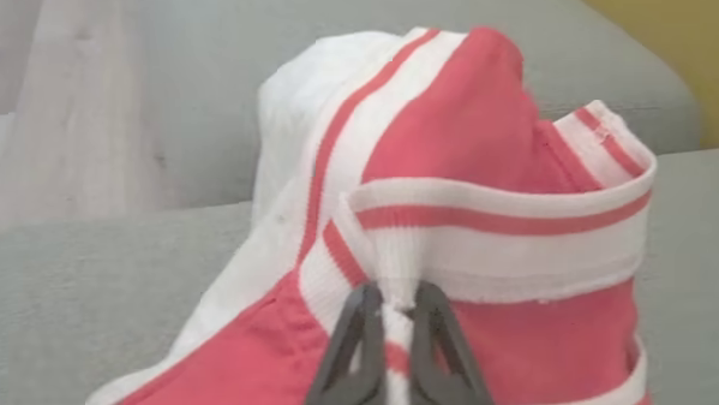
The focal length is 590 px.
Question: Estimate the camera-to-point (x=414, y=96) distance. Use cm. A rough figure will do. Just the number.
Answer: 14

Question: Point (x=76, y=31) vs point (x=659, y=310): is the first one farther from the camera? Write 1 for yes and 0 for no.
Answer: 1

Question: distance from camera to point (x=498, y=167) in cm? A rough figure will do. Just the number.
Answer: 13

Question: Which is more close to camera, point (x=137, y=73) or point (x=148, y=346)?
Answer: point (x=148, y=346)

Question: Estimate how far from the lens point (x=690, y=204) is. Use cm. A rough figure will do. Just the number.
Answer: 38

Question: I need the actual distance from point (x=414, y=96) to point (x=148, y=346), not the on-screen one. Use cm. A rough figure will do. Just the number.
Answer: 18

